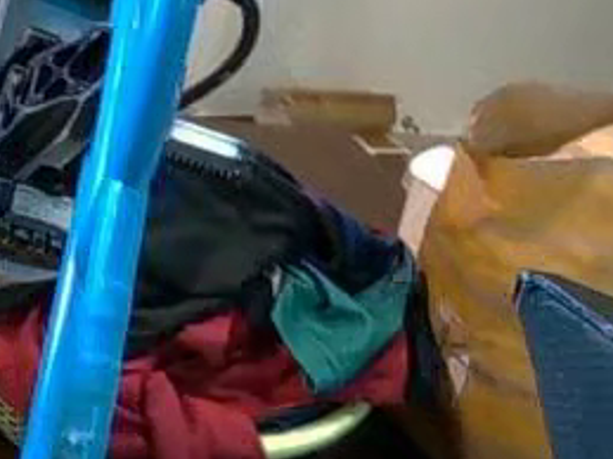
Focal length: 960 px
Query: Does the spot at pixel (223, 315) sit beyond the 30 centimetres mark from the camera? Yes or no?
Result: yes
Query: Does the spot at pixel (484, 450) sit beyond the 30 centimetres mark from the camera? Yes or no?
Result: yes
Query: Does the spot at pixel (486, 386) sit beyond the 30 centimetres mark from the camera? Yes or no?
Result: yes
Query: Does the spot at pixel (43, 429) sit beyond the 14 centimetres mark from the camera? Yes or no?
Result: no
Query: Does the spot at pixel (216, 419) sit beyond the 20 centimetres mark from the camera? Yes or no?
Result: yes
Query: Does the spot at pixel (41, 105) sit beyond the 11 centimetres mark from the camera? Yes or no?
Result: yes
